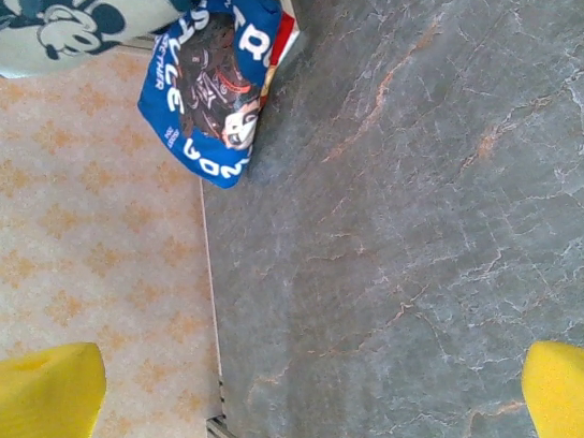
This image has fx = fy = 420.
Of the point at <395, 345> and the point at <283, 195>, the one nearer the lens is the point at <395, 345>.
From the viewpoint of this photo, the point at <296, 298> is 500 mm away.
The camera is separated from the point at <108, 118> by 762 mm.
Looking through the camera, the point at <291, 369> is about 525 mm away.
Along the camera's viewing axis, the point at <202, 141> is 522 mm out.
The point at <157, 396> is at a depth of 778 mm.
